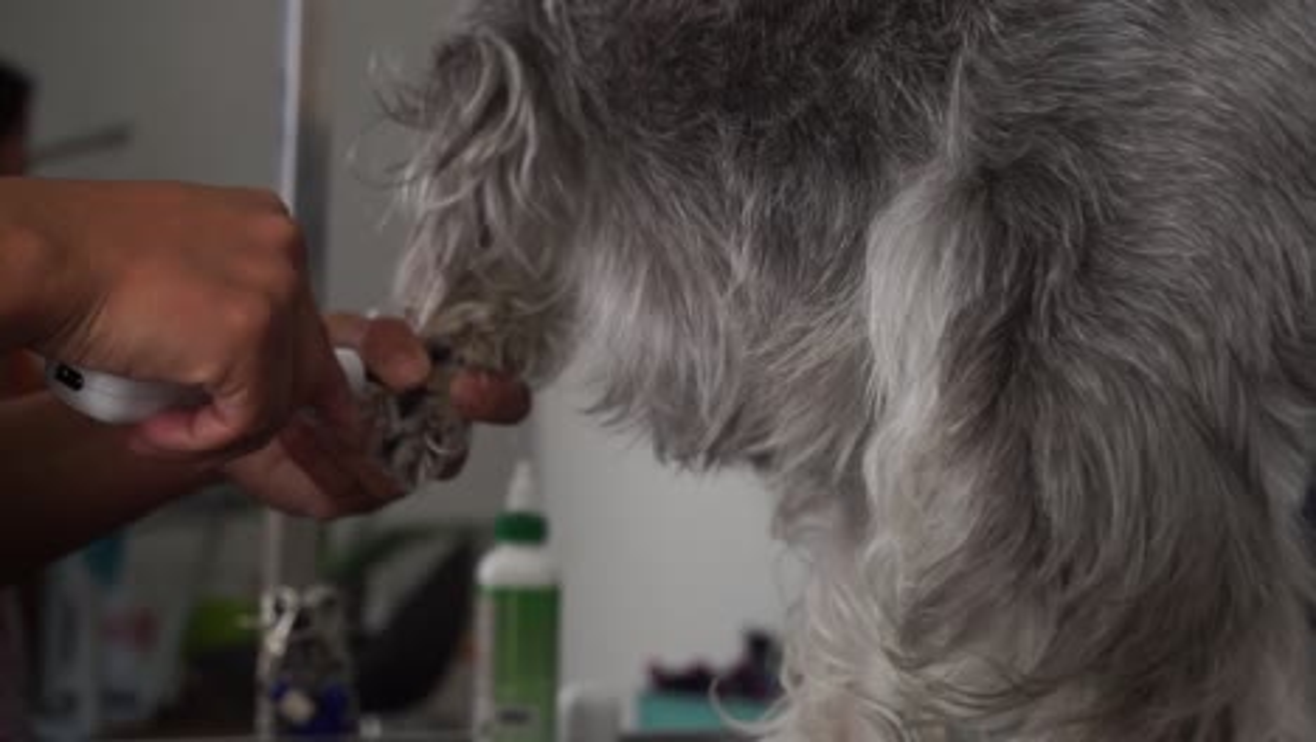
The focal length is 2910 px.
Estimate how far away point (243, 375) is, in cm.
125.4
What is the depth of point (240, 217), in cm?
131.5
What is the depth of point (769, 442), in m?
1.611
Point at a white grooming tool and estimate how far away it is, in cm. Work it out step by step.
Pixel: (147, 394)
Opposite edges: (54, 394), (364, 378)
Apparent size = sqrt((364 - 54)^2 + (394 - 378)^2) = 310 px
Actual size: about 14.0 cm
Depth = focal length * actual size / apparent size = 2910 * 14.0 / 310 = 131.4 cm
